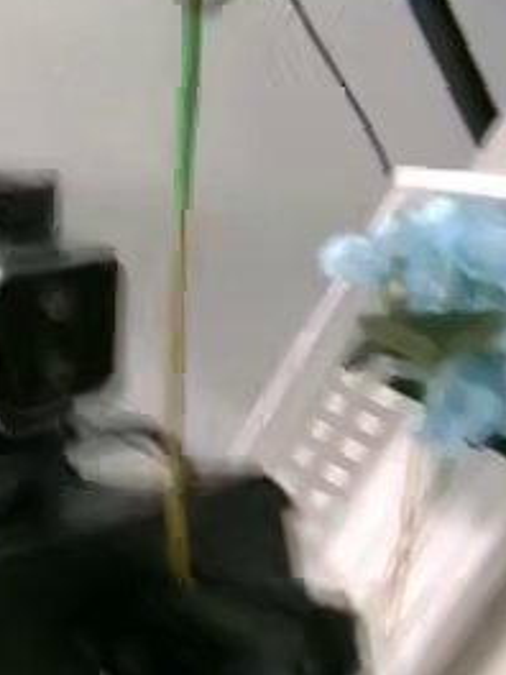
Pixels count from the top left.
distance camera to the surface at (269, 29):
2.25 m.
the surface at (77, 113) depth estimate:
2.20 m.
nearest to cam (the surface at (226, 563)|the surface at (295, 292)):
The surface at (226, 563).
